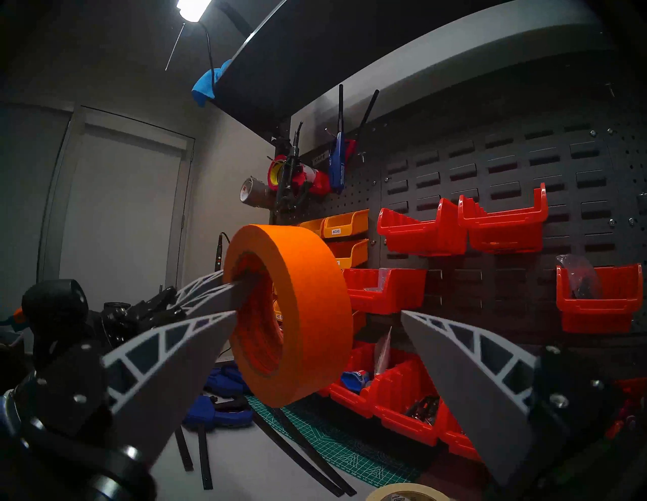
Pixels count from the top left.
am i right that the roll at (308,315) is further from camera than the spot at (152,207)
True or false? False.
